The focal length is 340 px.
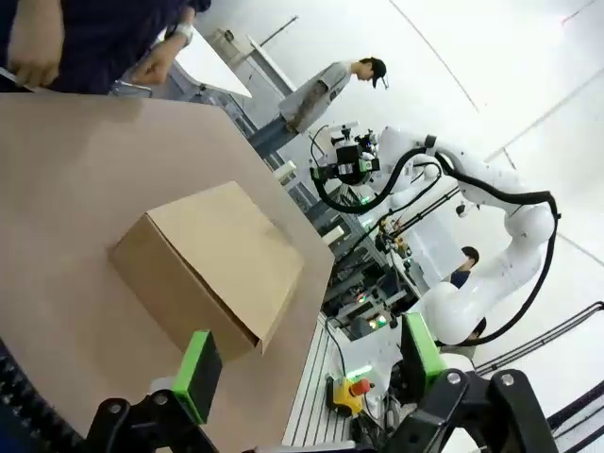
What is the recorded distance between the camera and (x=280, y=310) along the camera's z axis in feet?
1.449

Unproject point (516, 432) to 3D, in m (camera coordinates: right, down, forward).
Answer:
(0.059, 0.055, 0.069)

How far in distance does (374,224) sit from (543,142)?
269.7cm

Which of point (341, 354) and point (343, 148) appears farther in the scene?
point (341, 354)

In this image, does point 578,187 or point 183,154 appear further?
point 578,187

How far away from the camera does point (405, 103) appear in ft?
12.237

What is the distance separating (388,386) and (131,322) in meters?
0.823

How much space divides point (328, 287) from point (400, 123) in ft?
7.233

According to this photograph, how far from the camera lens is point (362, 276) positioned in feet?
8.755

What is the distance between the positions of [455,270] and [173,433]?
2.546 metres

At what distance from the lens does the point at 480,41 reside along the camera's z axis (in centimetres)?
327.3

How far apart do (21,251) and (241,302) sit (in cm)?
24.3

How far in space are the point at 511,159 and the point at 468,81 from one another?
105.9 centimetres

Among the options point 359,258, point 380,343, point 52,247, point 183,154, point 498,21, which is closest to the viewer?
point 52,247

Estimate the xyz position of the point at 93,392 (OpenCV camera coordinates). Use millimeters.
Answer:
(-187, 144, 243)

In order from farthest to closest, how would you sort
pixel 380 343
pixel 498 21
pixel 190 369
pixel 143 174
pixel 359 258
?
pixel 498 21 > pixel 359 258 > pixel 380 343 > pixel 143 174 > pixel 190 369

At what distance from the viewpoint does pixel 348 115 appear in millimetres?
3924

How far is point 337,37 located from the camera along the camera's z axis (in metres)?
3.725

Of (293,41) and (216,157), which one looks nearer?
(216,157)

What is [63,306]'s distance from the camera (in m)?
0.266

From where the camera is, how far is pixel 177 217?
36.6cm

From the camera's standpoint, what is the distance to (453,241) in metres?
2.404

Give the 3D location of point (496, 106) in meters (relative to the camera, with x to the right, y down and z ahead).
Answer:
(2.311, -1.491, 3.421)
